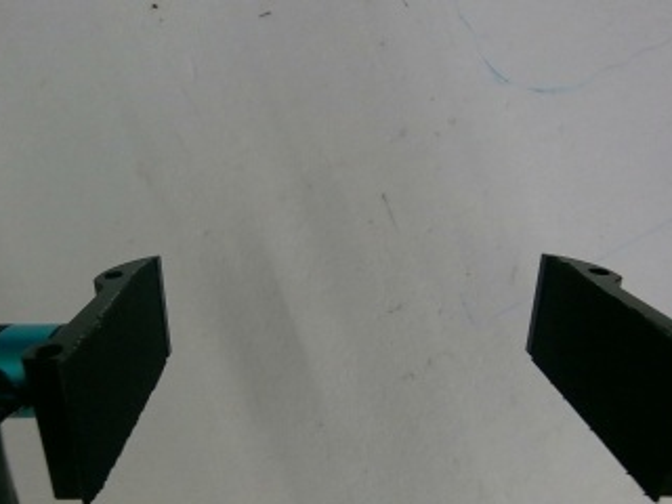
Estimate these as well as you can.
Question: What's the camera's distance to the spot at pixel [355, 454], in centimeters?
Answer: around 18.1 cm

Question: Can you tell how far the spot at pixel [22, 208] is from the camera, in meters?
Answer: around 0.156 m

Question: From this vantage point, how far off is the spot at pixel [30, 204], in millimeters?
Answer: around 156 mm

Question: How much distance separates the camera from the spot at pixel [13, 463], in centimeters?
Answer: around 15.7 cm

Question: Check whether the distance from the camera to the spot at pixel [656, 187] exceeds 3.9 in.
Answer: yes

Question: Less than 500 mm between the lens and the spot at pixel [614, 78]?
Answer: yes

